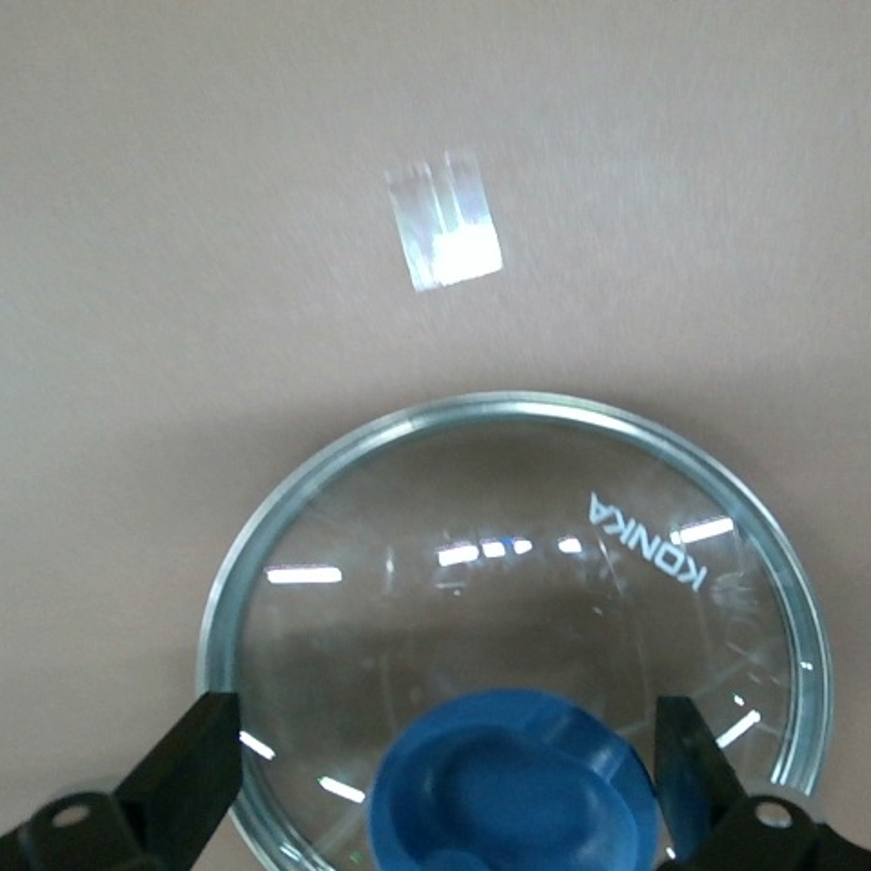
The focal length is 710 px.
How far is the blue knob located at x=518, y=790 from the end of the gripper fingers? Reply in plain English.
The separation between the fingertips and the blue knob located at x=518, y=790 measures 2.7 cm.
